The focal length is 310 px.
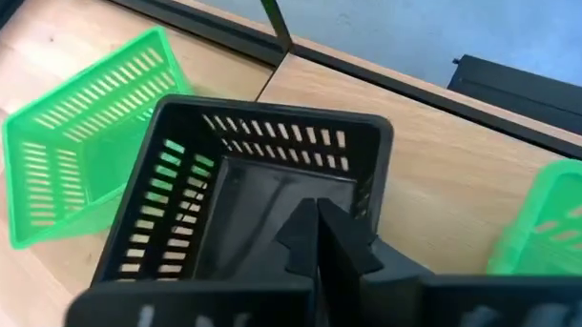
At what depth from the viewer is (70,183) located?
0.257 metres

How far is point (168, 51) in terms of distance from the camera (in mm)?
219

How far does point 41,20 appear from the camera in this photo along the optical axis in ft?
1.228

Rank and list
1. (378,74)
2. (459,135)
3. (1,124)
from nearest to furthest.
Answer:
(459,135)
(378,74)
(1,124)

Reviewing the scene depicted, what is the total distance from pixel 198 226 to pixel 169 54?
124 mm

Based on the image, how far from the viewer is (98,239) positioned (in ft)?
0.846

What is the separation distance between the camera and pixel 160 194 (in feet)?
0.512

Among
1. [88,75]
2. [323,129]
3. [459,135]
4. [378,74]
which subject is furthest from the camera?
[88,75]

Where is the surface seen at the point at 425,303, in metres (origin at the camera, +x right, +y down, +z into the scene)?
(0.017, 0.018, 0.039)

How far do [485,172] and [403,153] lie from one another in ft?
0.133

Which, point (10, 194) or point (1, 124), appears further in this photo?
point (1, 124)

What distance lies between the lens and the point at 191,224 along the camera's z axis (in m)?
0.177

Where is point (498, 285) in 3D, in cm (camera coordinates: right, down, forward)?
(2.3, 1.4, 3.5)

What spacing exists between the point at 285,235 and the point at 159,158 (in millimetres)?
103

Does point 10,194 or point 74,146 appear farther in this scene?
point 74,146

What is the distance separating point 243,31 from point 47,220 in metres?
0.209

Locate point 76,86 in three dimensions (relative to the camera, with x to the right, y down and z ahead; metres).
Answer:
(-0.171, -0.062, 0.244)

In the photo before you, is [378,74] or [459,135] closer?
[459,135]

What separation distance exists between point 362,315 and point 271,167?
0.128m

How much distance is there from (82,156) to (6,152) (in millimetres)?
53

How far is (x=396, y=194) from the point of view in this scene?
0.164 meters

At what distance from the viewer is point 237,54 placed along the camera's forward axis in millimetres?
264

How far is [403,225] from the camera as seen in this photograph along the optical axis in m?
0.158
